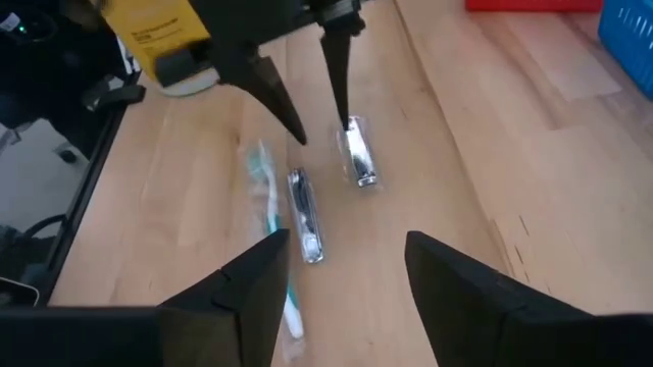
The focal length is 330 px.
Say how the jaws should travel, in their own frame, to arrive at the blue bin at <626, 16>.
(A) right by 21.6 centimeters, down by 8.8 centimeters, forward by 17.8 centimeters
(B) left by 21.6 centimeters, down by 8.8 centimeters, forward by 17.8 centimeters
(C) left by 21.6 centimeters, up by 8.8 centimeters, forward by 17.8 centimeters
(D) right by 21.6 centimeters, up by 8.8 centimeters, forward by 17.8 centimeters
D
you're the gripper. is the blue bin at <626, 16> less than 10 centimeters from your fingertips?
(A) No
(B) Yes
A
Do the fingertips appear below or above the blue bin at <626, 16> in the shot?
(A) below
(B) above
A
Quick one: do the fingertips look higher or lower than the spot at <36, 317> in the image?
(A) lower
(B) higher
B
